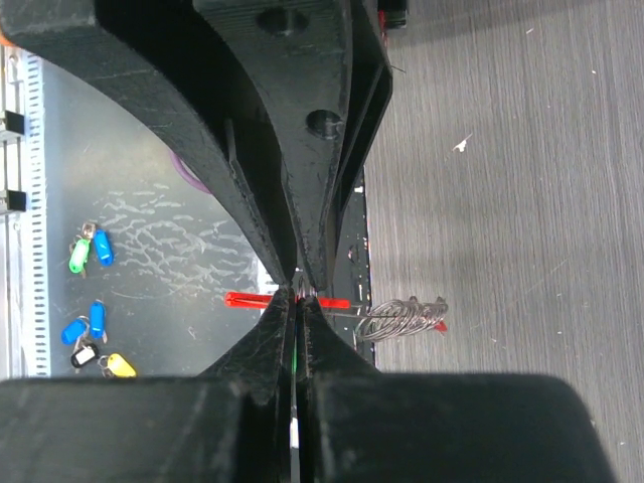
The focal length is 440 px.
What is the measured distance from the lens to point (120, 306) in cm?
55.8

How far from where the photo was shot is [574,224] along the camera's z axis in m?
0.402

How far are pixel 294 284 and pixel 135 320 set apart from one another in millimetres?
458

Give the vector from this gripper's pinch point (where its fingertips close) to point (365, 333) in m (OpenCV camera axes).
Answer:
(0.054, 0.076, 0.306)

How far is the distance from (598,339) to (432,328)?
0.143 m

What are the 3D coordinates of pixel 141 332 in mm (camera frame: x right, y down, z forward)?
(-231, 117, 545)

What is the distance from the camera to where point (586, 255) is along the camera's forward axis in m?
0.399

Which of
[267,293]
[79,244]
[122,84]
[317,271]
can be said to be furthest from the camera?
[79,244]

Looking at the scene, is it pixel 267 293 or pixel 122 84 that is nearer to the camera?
pixel 122 84

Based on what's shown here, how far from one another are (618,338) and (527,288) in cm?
8.4

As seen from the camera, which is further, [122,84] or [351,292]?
[351,292]

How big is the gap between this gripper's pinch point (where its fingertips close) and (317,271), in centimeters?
1.2

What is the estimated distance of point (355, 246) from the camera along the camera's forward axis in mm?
465

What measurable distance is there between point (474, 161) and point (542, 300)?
5.73 inches

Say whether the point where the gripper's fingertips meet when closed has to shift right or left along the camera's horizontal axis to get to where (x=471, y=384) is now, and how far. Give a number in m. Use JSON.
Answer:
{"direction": "right", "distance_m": 0.020}

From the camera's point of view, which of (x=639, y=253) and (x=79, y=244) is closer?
(x=639, y=253)

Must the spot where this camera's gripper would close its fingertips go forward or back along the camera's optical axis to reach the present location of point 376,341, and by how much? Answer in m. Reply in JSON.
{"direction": "forward", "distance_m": 0.300}

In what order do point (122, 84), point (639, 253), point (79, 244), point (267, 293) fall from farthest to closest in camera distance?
point (79, 244), point (267, 293), point (639, 253), point (122, 84)

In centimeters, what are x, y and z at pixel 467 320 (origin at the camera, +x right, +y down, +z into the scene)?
(14.1, 7.7, 42.8)

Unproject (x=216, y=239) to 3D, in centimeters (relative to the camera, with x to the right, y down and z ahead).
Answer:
(-12.6, -0.2, 51.4)

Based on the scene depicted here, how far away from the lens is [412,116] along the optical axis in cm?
45.1

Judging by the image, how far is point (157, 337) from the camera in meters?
0.538

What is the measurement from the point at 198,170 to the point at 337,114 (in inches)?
1.78

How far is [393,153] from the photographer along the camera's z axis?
456 millimetres

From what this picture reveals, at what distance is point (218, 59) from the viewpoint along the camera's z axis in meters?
0.101

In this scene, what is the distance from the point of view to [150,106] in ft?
0.312

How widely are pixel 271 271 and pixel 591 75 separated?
15.49 inches
